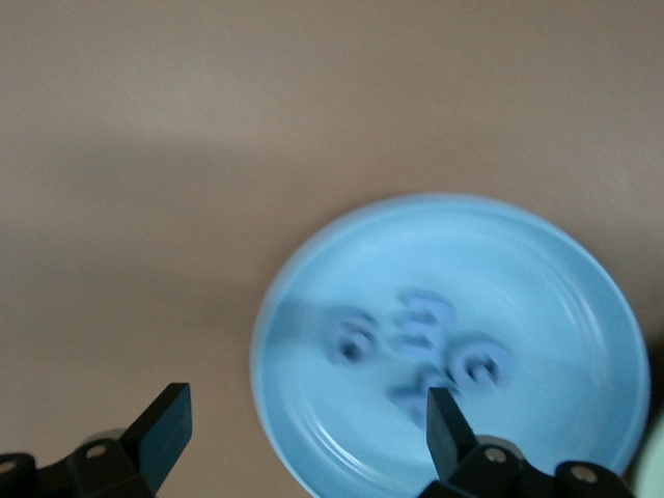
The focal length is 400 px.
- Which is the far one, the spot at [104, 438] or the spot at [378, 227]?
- the spot at [378, 227]
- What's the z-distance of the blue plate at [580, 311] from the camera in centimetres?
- 22.3 centimetres
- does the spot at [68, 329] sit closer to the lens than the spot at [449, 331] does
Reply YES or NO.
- NO
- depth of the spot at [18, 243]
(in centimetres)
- 27.0 centimetres
